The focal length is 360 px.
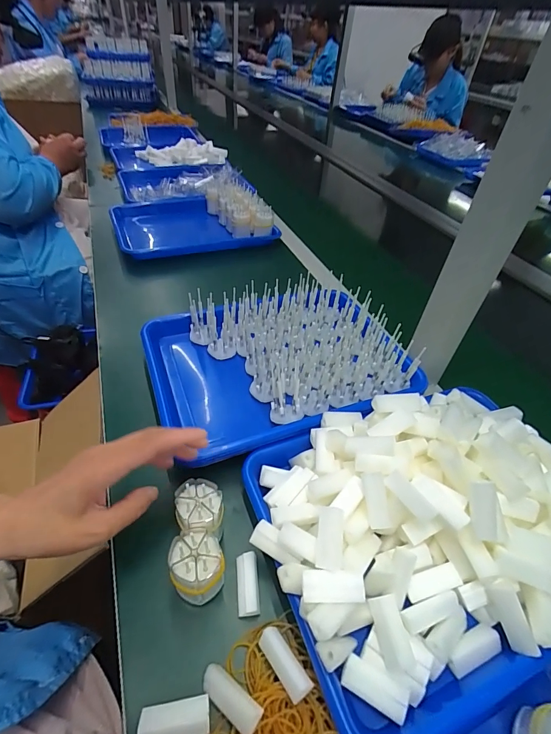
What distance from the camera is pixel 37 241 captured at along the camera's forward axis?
93.2 centimetres

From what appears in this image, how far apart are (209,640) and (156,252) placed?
2.051ft

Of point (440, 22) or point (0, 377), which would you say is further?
point (440, 22)

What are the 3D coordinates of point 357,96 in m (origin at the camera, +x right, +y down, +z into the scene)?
(0.514, -1.701, 2.258)

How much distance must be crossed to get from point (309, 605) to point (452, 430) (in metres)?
0.195

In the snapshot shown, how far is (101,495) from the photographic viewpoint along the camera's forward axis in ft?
0.863

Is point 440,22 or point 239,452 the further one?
point 440,22

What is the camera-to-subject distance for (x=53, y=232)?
95.9cm

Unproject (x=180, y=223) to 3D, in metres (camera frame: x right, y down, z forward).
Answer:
(-0.232, -0.351, 0.878)

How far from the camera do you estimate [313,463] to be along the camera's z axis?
354 mm

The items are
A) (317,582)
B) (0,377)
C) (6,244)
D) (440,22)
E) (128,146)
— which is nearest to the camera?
(317,582)

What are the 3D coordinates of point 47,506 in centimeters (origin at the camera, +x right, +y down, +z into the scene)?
(-15.7, 9.7, 24.8)

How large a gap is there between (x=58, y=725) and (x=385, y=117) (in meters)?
2.479

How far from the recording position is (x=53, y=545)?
0.813ft

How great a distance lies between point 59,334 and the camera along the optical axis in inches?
33.57

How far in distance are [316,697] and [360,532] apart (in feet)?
0.378

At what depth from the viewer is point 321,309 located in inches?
21.31

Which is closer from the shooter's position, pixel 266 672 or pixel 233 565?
pixel 266 672

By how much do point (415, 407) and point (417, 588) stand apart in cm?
15.7

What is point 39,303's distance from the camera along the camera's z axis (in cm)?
94.6

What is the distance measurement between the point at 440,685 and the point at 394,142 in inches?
86.10

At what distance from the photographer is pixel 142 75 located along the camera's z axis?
1851mm

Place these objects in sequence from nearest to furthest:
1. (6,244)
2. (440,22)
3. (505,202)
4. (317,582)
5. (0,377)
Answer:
(317,582) < (505,202) < (6,244) < (0,377) < (440,22)
